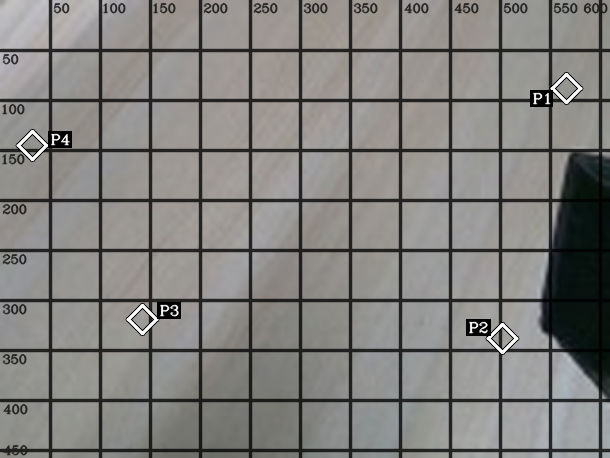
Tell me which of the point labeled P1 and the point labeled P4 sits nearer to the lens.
the point labeled P4

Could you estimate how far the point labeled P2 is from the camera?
roughly 17.7 cm

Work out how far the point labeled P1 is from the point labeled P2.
roughly 7.1 cm

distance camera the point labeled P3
roughly 16.0 cm

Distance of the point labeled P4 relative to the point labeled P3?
roughly 4.6 cm

